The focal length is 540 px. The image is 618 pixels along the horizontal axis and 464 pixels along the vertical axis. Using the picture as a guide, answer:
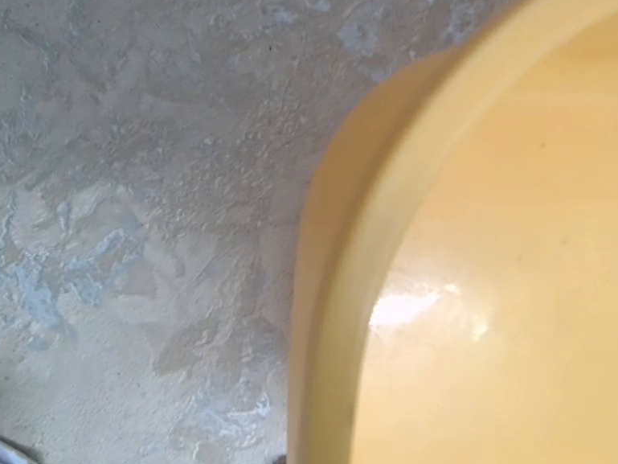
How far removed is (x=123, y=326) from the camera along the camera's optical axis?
0.19 m

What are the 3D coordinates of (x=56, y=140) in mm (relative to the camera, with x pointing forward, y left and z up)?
(186, 85, 29)

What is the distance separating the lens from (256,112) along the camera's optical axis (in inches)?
7.15

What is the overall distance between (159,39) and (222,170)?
0.04 m

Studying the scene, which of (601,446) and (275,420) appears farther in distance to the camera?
(275,420)

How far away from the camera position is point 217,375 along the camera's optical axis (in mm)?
192

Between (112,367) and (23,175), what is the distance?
0.227 feet

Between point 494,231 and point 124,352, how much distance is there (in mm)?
132

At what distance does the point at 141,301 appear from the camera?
0.626 ft

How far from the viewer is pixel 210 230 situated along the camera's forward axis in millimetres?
187

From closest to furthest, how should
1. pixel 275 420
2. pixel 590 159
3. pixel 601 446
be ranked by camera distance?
pixel 590 159 < pixel 601 446 < pixel 275 420

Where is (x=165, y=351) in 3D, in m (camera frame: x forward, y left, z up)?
(0.192, 0.051, -0.040)

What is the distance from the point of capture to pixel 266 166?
18.3 centimetres

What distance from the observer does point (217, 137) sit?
183 millimetres

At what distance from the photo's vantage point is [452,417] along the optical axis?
0.16m

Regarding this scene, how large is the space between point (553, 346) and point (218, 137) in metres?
0.12

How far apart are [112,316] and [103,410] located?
33mm

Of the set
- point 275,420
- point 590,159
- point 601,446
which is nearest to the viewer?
point 590,159

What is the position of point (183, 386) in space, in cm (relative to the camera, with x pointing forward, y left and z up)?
(19.3, 4.5, -5.2)

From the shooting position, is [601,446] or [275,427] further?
[275,427]

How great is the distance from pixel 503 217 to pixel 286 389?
9.5 centimetres

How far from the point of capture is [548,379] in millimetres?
160
